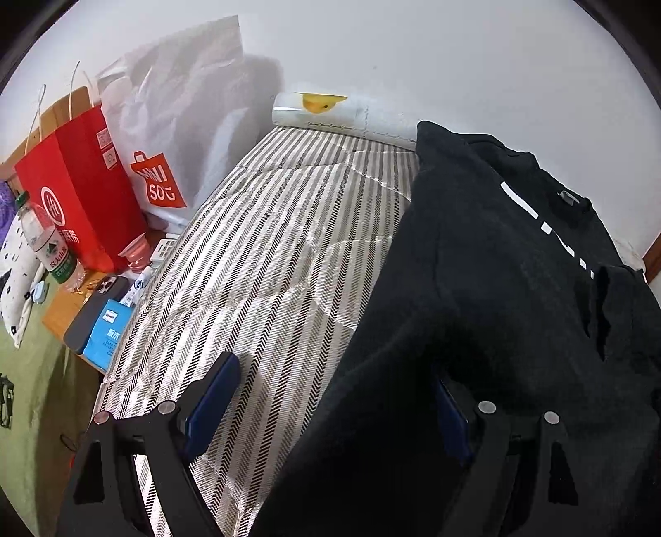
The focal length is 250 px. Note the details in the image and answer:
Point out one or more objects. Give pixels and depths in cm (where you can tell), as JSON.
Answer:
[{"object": "black sweatshirt", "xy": [495, 289]}, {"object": "white plastic bag", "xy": [178, 123], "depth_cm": 21.9}, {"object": "water bottle", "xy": [47, 244]}, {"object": "striped mattress", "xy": [269, 256], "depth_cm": 15.8}, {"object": "red paper bag", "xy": [78, 193]}, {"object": "yellow duck", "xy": [322, 110], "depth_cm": 25.2}]

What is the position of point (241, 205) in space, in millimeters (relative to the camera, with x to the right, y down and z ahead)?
(-68, -64, 185)

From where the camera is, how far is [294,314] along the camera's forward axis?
0.138 meters

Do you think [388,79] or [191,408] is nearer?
[191,408]

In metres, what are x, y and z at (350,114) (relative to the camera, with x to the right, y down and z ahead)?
(0.027, -0.206, 0.253)

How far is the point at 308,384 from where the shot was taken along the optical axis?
116 millimetres

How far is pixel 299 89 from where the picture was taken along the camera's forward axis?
0.925 ft

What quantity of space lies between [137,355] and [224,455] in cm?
7.5

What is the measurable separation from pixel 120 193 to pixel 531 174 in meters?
0.599

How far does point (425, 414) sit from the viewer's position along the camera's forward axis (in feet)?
0.305

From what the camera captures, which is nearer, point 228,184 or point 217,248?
point 217,248

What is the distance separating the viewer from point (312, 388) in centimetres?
11.6

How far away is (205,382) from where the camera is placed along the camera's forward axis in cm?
8.5

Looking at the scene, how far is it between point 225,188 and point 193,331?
13.2 cm

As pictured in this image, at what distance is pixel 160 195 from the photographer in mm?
295

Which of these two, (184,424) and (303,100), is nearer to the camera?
(184,424)

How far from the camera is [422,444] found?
0.293 feet

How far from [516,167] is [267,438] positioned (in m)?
0.371
